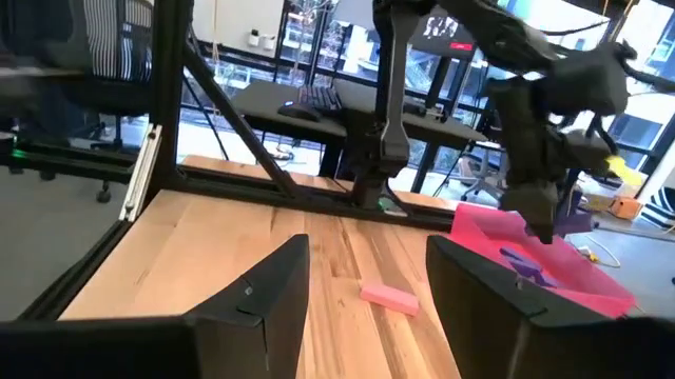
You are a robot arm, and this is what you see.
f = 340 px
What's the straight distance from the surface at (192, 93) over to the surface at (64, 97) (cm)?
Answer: 208.0 cm
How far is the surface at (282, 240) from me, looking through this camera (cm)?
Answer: 51.9 cm
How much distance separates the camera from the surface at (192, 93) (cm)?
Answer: 54.1 cm
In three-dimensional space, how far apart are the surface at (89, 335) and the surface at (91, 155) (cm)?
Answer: 67.0 cm
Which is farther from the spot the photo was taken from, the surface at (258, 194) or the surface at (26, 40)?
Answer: the surface at (26, 40)
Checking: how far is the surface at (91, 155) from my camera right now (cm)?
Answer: 57.0 cm
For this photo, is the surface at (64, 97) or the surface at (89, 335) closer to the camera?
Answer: the surface at (89, 335)
